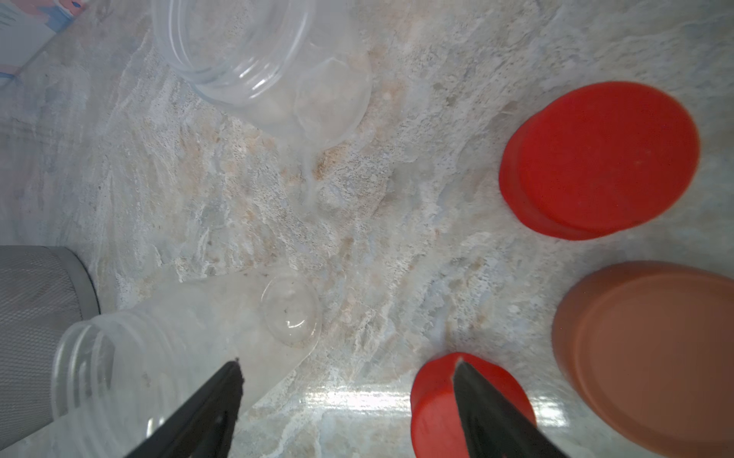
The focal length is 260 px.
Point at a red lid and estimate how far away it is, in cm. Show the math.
Position in the image: (599, 159)
Edges: (576, 89), (620, 230)
Apparent size = sqrt((620 - 576)^2 + (230 - 89)^2) = 148 px
Physical size ≈ 6.4 cm
Depth = focal length * physical size / apparent size = 260 * 6.4 / 148 = 11.2 cm
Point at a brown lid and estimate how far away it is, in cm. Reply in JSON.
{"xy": [650, 357], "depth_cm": 11.8}
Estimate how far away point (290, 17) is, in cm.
10.3
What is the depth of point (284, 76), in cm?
11.5
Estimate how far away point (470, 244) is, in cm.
16.4
